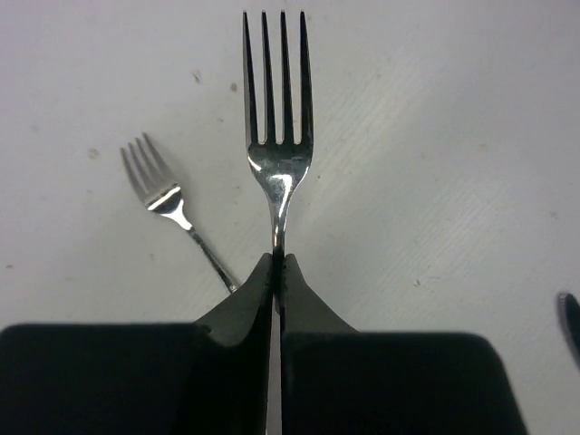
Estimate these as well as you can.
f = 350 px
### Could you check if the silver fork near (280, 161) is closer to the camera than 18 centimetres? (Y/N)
Y

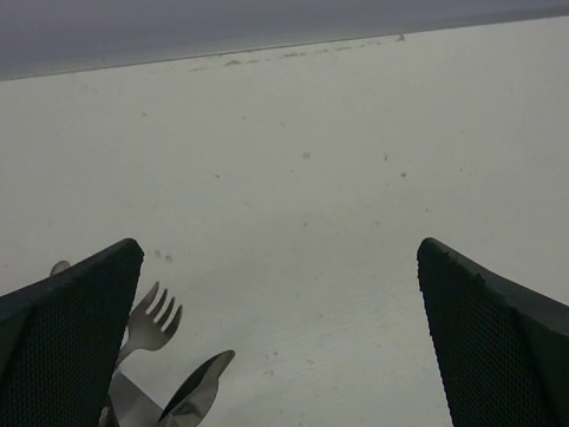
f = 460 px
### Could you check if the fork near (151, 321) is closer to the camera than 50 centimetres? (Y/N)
Y

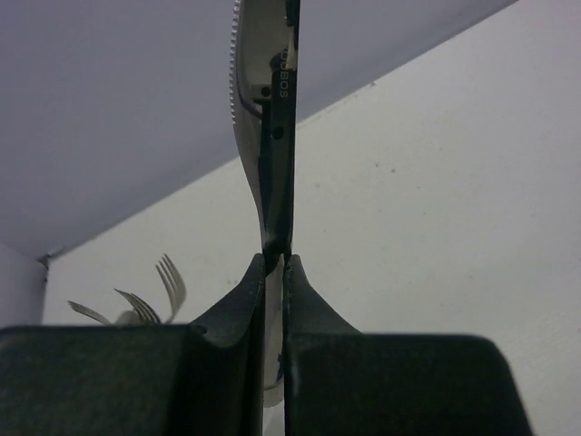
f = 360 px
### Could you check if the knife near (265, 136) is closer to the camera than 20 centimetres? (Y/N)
Y

